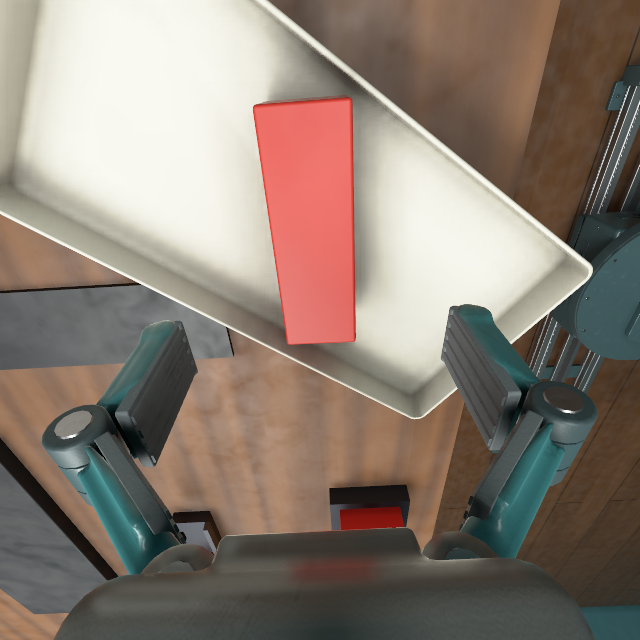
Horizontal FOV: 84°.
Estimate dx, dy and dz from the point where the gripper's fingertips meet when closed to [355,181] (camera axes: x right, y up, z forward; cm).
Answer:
(2.5, 10.0, 10.3)

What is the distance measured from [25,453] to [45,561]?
0.236 meters

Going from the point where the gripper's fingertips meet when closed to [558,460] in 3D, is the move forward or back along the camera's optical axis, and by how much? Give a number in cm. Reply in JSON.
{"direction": "back", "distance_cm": 5.2}

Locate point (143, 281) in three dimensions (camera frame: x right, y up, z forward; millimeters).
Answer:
(-123, 27, 248)

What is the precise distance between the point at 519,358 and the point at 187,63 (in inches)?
9.09

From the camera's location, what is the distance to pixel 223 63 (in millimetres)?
205

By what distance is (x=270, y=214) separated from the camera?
0.676 feet

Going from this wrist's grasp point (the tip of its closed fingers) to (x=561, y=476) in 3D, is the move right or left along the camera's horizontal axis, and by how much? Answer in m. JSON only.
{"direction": "right", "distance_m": 0.065}

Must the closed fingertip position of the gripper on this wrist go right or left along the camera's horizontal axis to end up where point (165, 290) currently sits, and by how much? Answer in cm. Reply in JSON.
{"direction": "left", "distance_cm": 10.9}

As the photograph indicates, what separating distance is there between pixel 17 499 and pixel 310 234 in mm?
502

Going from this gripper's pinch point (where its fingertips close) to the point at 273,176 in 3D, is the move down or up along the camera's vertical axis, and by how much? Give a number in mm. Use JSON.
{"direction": "up", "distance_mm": 85}

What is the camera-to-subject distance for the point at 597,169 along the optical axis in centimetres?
94.5

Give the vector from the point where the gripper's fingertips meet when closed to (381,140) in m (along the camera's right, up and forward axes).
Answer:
(0.040, 0.120, 0.089)

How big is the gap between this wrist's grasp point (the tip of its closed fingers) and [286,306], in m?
0.107

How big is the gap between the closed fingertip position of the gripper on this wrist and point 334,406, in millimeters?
258

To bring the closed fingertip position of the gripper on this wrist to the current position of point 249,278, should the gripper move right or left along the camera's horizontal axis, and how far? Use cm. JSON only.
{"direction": "left", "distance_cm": 5.4}

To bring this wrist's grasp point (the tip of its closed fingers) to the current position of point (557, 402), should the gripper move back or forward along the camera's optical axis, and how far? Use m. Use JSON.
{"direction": "back", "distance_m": 0.049}

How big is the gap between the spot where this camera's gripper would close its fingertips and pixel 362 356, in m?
0.192

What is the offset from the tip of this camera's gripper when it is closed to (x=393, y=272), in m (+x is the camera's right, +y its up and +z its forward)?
(0.058, 0.044, 0.139)

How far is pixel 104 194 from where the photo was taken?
0.247 metres
